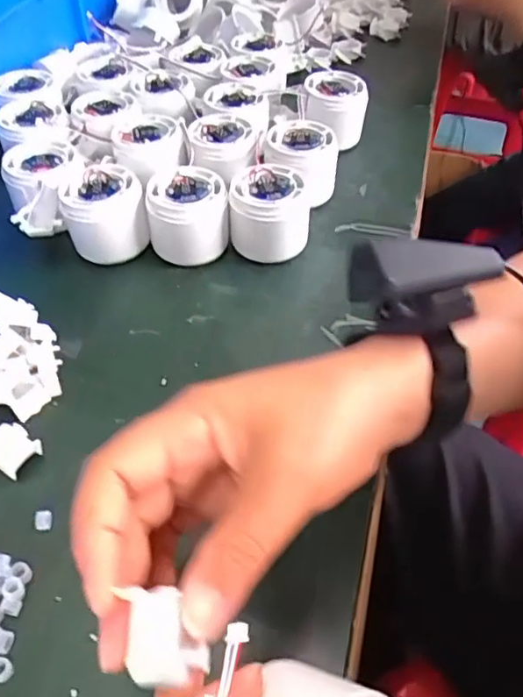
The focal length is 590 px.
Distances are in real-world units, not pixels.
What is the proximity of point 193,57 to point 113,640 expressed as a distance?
1.719 feet

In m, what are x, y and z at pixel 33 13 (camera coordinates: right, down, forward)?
(-0.213, -0.314, 0.543)

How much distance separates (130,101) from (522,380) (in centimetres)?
38.3

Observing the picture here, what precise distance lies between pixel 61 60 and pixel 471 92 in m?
1.82

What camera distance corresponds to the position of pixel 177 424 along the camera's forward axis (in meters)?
0.22

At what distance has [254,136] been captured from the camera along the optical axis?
46.9 cm

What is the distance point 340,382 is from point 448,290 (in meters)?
0.07

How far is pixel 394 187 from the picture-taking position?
0.50m

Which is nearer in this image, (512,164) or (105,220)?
(105,220)

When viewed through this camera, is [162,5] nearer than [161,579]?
No

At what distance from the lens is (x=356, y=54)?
27.07 inches

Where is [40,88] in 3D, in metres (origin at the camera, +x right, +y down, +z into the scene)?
(-0.194, -0.230, 0.513)

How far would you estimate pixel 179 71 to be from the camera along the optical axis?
0.54 m

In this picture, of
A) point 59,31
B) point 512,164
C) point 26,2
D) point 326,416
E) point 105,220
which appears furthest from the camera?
point 512,164

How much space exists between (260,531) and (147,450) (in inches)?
1.92

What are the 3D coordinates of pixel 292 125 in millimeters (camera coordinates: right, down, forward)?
(26, -183, 478)

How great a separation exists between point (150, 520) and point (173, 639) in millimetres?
43

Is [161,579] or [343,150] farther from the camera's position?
[343,150]

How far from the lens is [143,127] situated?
18.51 inches

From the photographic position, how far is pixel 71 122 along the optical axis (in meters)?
0.48

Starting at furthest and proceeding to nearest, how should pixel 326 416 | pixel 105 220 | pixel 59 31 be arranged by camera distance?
pixel 59 31 → pixel 105 220 → pixel 326 416

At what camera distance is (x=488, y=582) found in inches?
18.79

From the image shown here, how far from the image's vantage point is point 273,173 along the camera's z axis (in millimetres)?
426
